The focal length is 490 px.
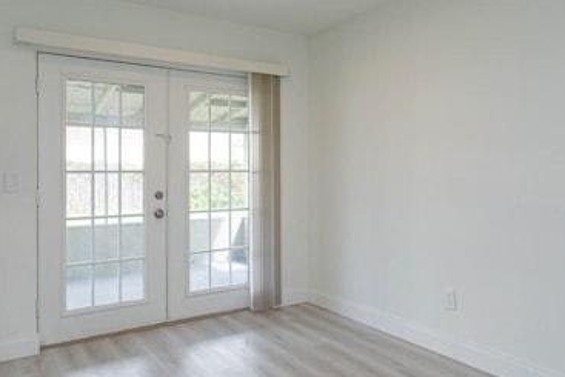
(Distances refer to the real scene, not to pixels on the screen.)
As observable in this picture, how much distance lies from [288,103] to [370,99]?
37.1 inches

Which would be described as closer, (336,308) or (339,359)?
(339,359)

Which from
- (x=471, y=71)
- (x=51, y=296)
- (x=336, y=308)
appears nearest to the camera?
(x=471, y=71)

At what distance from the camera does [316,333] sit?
381 centimetres

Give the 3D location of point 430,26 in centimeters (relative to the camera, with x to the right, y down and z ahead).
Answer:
(105, -114, 336)

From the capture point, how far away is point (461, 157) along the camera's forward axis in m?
3.15

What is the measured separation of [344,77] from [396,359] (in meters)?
2.34

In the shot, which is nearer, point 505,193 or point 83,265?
point 505,193

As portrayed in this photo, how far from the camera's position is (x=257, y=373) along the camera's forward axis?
3.09 m

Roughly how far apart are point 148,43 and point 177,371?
2423 millimetres

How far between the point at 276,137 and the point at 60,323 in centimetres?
226

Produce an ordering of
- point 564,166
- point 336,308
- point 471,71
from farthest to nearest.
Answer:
point 336,308
point 471,71
point 564,166

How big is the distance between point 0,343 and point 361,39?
3.44 m

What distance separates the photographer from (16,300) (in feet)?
11.4

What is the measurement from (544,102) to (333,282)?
2433 mm

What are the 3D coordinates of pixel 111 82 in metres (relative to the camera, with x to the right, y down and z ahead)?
(-1.29, -0.81, 3.80)

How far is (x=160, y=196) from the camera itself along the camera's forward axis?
4013mm

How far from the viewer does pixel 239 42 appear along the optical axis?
4.31 metres

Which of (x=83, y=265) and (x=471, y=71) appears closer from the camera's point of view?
(x=471, y=71)

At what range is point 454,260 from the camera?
3.22m

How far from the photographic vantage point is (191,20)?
4.08 metres

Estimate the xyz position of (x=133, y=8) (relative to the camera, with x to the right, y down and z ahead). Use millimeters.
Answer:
(-1141, -1392, 3843)

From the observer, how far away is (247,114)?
444cm
